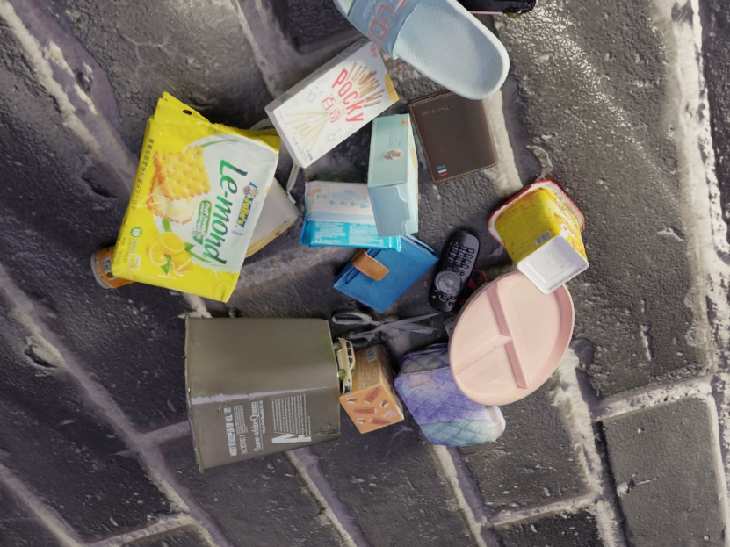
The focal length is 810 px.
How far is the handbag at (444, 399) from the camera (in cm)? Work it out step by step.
Edge pixels: (407, 354), (482, 444)
Physical size across the line of sight ~ 19.4 cm
Size in pixels = sqrt((482 - 407)**2 + (444 - 354)**2) = 117 px
Distance from the camera = focal length * physical size / size in pixels = 810 * 19.4 / 117 = 134.3 cm
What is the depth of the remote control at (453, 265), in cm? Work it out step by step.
Edge pixels: (469, 230), (438, 311)
Physical size across the line of sight ~ 12.9 cm
Size in pixels = sqrt((469 - 438)**2 + (311 - 230)**2) = 87 px
Distance from the camera = focal length * physical size / size in pixels = 810 * 12.9 / 87 = 120.1 cm
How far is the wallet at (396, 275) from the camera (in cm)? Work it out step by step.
Edge pixels: (354, 299), (418, 238)
Physical size across the line of sight ~ 13.0 cm
Size in pixels = sqrt((418 - 354)**2 + (299 - 238)**2) = 88 px
Distance from the camera = focal length * physical size / size in pixels = 810 * 13.0 / 88 = 119.7 cm
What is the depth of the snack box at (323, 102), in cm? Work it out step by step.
Edge pixels: (281, 140), (385, 65)
Physical size across the line of sight ~ 15.6 cm
Size in pixels = sqrt((385 - 281)**2 + (140 - 65)**2) = 128 px
Distance from the camera = focal length * physical size / size in pixels = 810 * 15.6 / 128 = 98.7 cm
